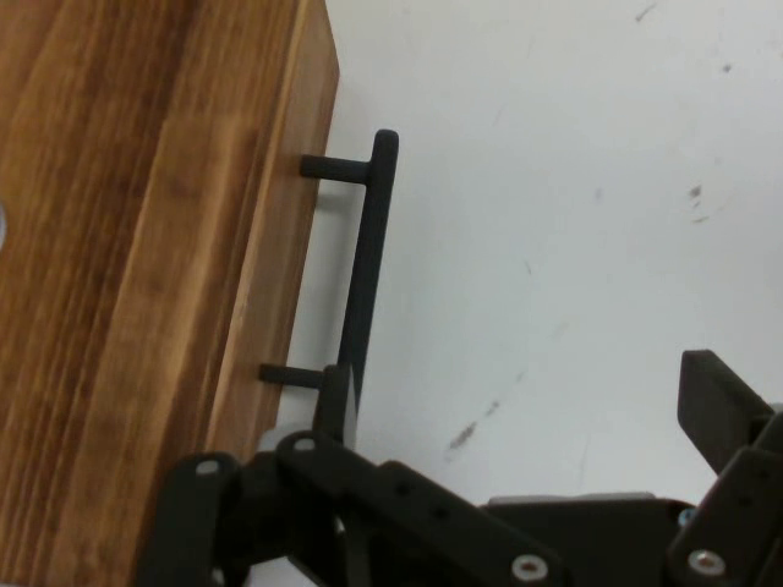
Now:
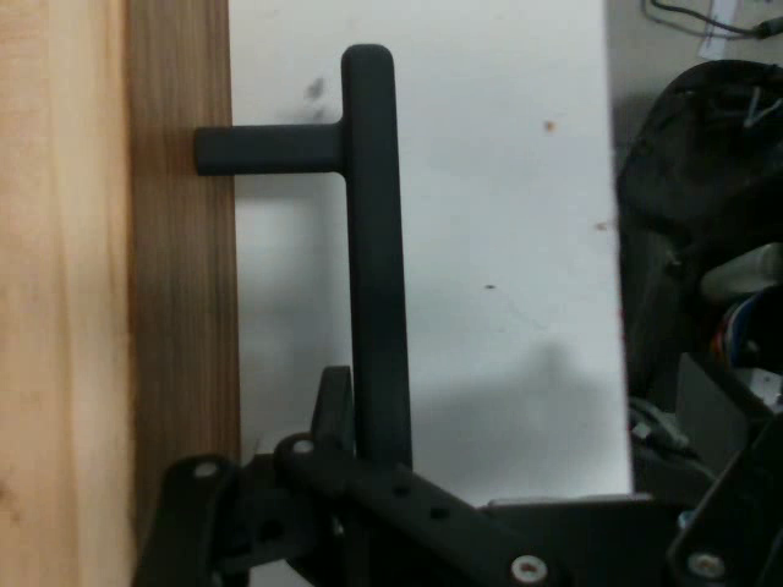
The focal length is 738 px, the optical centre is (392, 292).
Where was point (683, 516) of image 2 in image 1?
on the gripper
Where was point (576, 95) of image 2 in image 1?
out of view
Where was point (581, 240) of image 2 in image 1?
out of view
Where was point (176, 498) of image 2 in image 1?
on the gripper
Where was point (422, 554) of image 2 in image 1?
on the gripper
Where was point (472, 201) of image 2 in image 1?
out of view
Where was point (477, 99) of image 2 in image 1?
out of view
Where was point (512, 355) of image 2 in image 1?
out of view
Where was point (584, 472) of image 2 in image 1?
out of view
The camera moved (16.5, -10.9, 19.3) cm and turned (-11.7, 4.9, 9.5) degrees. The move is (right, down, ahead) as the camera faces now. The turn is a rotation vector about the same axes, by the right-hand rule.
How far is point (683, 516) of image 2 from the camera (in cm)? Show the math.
Match in image 1: it moves with the camera, so can't triangulate
Depth by eye ~ 11.3 cm
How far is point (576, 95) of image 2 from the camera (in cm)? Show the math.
Match in image 1: out of view, so can't triangulate
Depth by eye ~ 25.6 cm
